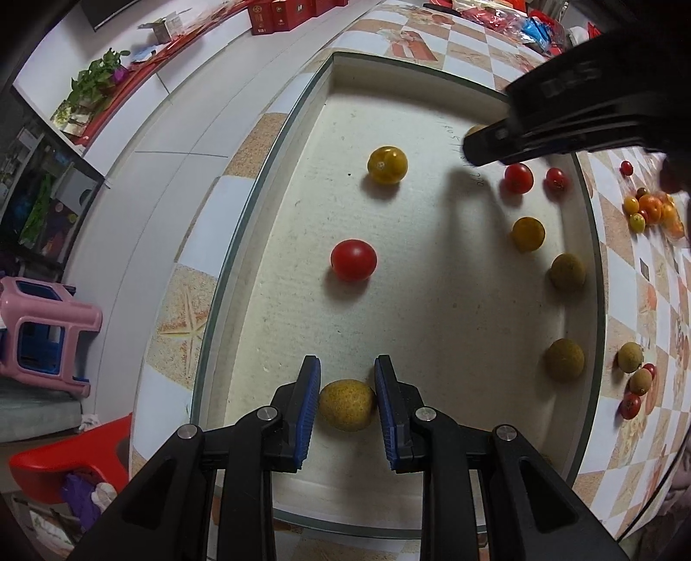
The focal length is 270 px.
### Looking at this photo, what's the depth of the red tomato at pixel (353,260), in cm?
12.0

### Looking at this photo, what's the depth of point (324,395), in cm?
11.2

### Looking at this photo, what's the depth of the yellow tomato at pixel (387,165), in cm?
13.3

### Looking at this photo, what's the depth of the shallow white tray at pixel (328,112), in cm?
16.4

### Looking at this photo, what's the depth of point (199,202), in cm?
77.9

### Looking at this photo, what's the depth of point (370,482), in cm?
11.6

